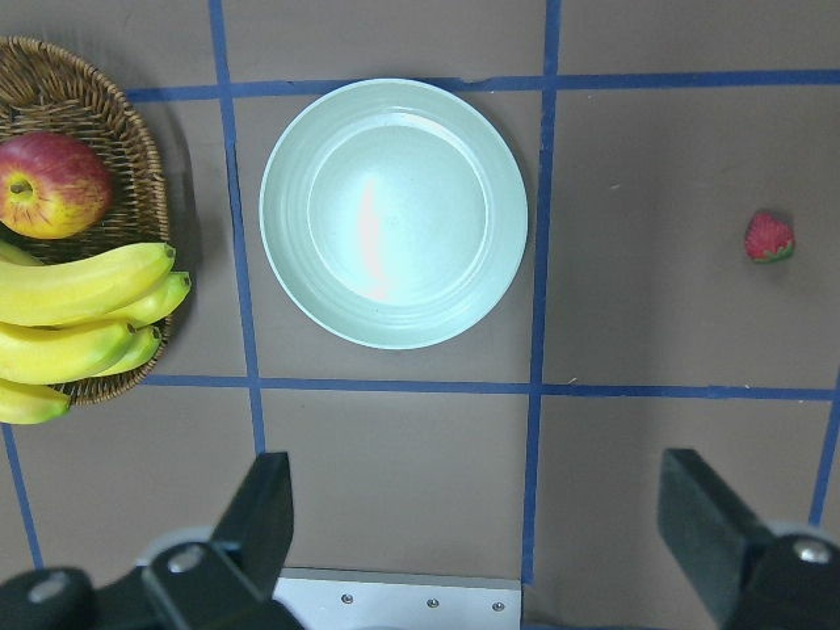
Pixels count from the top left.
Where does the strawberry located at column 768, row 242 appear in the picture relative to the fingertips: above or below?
above
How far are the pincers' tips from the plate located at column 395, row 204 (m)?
0.331 m
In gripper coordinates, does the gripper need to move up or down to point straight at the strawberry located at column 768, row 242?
up
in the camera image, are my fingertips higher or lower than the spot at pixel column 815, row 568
higher
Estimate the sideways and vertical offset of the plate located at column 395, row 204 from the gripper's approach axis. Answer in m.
left 0.046 m, then up 0.056 m
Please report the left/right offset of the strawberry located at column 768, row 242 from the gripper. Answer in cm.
right 22.0 cm
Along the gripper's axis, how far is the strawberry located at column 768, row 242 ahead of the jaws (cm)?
29.0 cm
